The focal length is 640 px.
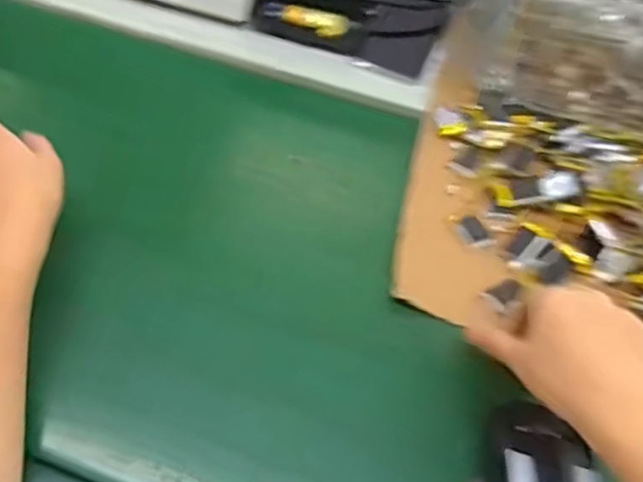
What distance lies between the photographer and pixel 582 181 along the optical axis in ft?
1.868

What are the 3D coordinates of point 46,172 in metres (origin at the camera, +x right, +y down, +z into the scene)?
(-0.188, -0.047, 0.412)

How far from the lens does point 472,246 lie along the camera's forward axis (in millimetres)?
543

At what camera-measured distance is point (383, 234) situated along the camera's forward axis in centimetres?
53.9

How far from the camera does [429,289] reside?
509 millimetres

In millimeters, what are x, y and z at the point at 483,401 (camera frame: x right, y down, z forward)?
(104, 110, 467)

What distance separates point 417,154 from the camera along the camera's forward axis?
0.593 metres

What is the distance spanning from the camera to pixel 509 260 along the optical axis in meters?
0.538

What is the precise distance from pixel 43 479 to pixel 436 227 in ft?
1.155

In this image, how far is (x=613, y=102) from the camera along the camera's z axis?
62.6 cm

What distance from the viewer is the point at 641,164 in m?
0.586

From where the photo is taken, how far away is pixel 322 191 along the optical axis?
0.561 m

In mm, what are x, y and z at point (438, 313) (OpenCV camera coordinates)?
(80, 54, 500)
